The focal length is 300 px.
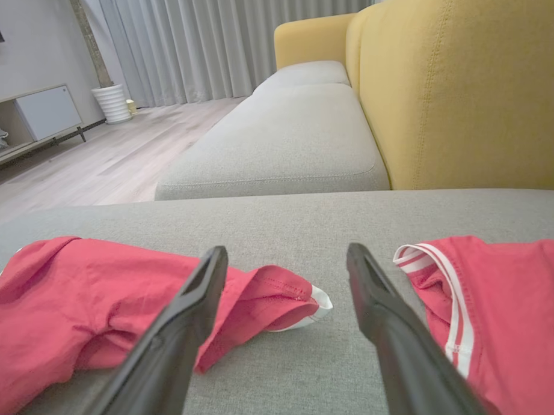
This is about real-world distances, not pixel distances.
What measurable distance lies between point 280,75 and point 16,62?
2.264 meters

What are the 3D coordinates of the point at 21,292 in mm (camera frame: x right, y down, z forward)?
(-244, 81, 274)

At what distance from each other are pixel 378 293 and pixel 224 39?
13.109ft

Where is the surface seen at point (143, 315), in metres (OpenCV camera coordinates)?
(-0.113, 0.092, 0.245)

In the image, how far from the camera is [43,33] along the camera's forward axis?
276.4 centimetres

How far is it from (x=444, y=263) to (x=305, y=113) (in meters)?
0.838

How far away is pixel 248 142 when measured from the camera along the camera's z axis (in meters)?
0.785

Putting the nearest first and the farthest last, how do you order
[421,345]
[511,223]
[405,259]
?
[421,345] < [405,259] < [511,223]

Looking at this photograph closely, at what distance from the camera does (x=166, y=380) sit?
0.060 meters

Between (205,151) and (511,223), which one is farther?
(205,151)

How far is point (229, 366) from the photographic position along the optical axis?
228 mm

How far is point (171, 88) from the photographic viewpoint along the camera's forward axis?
3.902 metres

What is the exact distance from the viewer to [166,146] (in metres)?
2.282

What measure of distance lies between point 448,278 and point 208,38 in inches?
156.97

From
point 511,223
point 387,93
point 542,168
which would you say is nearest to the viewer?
point 511,223

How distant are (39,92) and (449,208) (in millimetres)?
2943

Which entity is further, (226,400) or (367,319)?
(226,400)

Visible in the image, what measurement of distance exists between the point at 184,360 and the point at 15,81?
343.4 cm

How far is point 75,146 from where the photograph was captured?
266.1 centimetres

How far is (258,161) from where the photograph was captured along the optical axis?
0.699 m

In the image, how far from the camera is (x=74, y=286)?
0.269 m

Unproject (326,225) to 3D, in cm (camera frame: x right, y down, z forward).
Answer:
(6.4, 2.3, 37.8)

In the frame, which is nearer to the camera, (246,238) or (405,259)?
(405,259)
